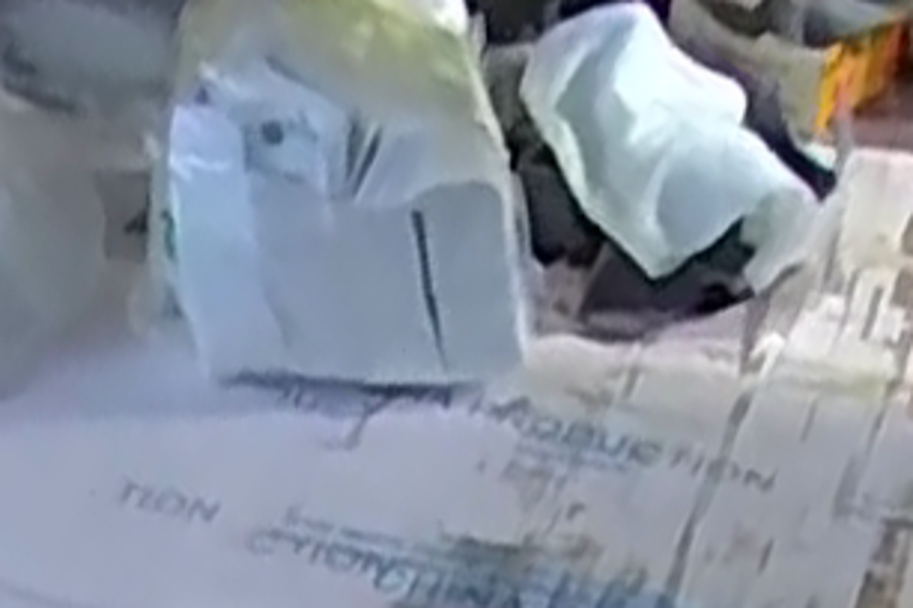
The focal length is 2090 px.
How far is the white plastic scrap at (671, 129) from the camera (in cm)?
89.4
